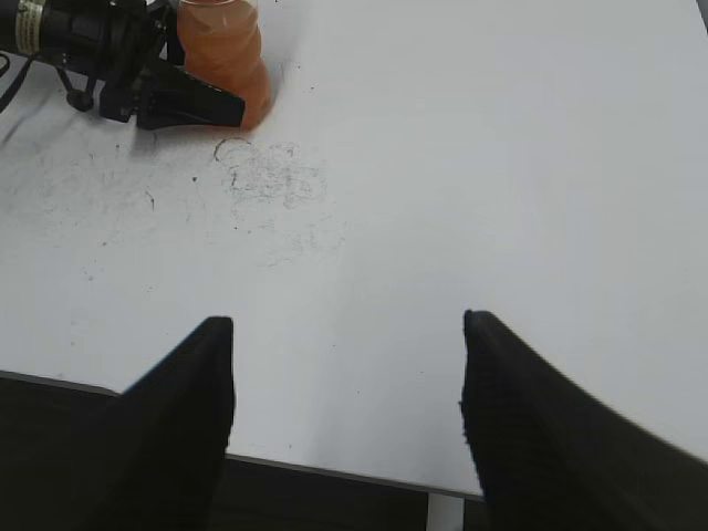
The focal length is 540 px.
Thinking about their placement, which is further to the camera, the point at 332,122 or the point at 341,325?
the point at 332,122

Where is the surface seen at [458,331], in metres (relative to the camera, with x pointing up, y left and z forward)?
(-0.056, -0.065, 0.348)

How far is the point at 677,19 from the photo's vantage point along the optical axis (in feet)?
1.742

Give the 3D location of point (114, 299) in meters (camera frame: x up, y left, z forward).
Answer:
(-0.036, 0.155, 0.350)

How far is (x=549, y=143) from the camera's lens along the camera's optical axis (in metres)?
0.439

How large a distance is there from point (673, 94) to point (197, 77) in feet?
1.305

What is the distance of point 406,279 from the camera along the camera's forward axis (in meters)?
0.367

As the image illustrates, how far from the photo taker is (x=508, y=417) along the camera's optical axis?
9.2 cm

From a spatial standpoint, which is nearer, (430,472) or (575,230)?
(430,472)

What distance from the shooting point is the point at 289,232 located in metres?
0.383

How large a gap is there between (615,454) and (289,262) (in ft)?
1.020

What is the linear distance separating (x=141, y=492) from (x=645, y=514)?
6.2 cm

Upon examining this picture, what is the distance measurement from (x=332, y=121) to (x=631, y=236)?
0.242 m

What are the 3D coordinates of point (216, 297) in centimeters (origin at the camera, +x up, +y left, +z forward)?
(-3.5, 9.1, 35.4)

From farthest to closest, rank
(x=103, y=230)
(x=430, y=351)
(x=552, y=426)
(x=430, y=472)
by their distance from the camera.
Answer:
1. (x=103, y=230)
2. (x=430, y=351)
3. (x=430, y=472)
4. (x=552, y=426)

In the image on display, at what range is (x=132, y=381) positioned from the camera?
0.322 meters

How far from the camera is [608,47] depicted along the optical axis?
1.655 feet

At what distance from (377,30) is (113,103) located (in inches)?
9.69

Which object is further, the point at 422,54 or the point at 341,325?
the point at 422,54

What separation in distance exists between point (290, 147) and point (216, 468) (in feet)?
1.125

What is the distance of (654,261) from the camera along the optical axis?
1.258 ft

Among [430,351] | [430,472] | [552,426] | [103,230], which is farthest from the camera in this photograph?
[103,230]

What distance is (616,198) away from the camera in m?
0.412
